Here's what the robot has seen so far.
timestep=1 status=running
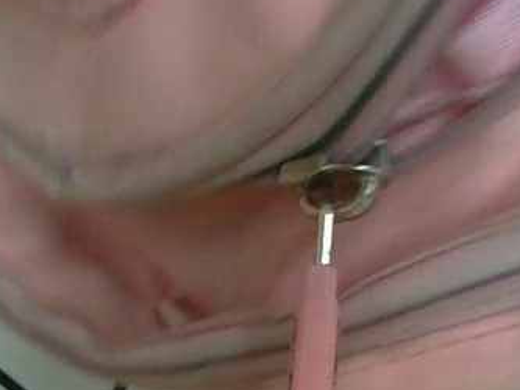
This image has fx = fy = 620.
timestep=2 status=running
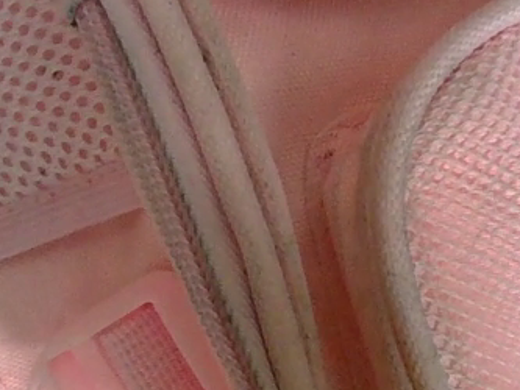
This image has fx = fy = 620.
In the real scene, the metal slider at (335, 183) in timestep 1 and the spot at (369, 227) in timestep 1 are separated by 1.4 cm, point to point.
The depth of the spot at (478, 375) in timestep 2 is 8.5 cm.
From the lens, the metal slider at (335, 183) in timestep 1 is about 7.3 cm away.
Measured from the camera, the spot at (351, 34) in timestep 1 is 6.9 cm away.
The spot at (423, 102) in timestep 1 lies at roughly 7.6 cm from the camera.
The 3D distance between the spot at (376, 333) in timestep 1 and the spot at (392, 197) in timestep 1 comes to 1.8 cm.
